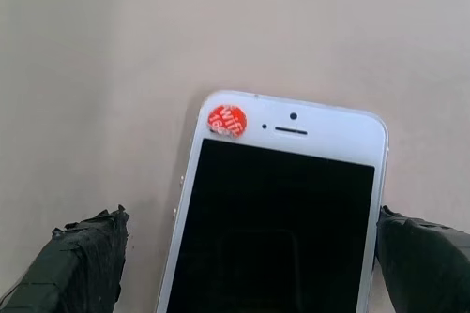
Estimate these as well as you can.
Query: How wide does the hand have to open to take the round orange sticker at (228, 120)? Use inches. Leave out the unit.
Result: 0.4
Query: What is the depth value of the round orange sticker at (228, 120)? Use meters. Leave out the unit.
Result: 0.110
